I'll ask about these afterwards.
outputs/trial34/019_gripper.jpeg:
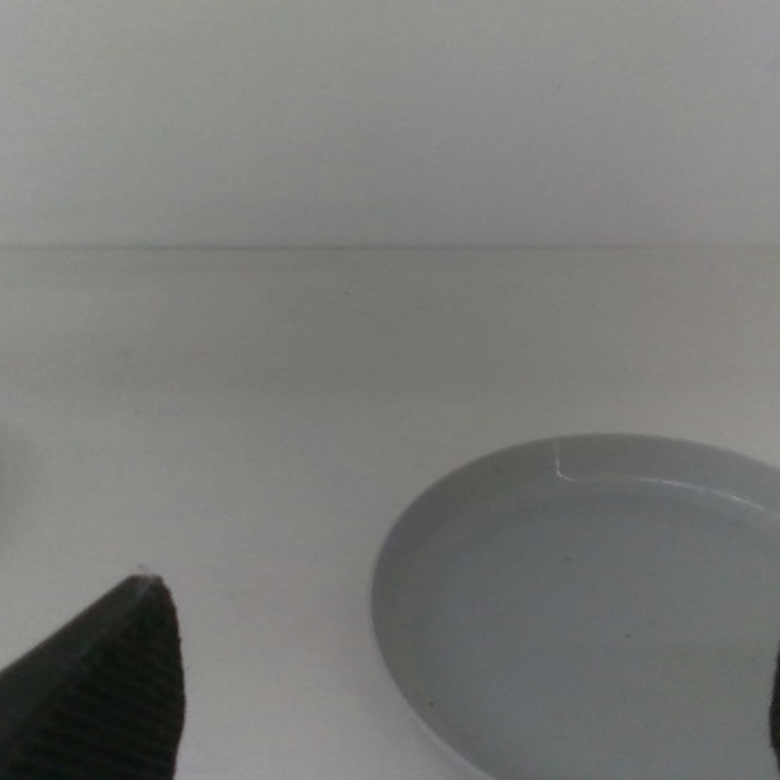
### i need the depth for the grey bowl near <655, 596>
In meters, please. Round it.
Around 0.35 m.

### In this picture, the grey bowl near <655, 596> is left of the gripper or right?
Right, no doubt.

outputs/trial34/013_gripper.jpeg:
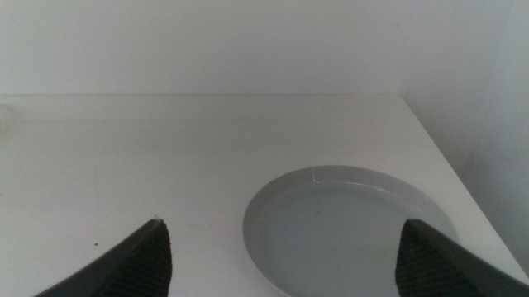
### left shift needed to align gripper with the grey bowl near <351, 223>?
No.

